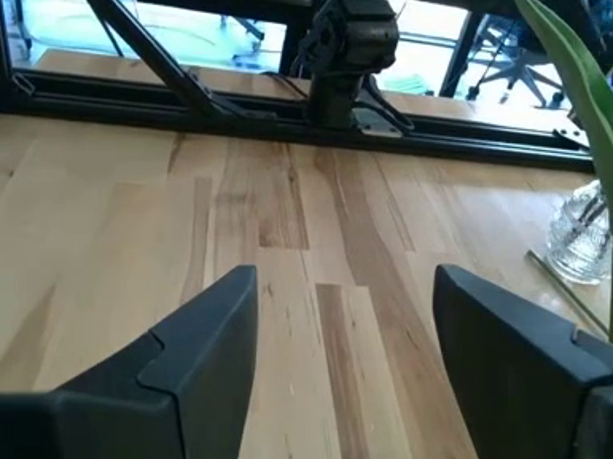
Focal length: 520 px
If something struck the broad leaf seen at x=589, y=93 on its left as seen in the photo, would the broad leaf move toward the middle or the edge of the frame?
The edge.

To put the broad leaf at the image centre by sliding the object itself, should it move right or left?
Left.

